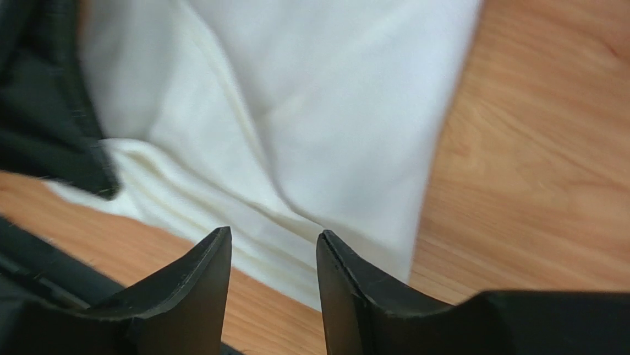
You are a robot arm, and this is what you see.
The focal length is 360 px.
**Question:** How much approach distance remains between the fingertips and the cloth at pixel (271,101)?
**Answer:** 9.6 centimeters

